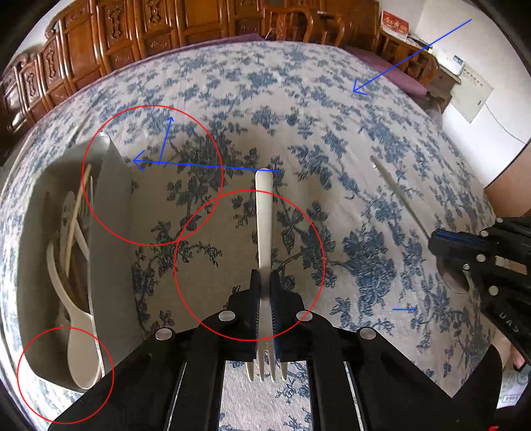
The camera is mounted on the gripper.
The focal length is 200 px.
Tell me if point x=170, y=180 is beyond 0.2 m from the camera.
no

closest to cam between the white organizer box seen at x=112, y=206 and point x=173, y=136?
white organizer box seen at x=112, y=206

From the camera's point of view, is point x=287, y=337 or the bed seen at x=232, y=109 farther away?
bed seen at x=232, y=109

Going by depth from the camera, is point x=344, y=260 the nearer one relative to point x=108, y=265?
no

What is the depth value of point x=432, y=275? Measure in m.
0.146

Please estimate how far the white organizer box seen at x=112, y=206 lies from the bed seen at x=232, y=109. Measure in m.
0.180

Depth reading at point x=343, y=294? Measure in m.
0.138

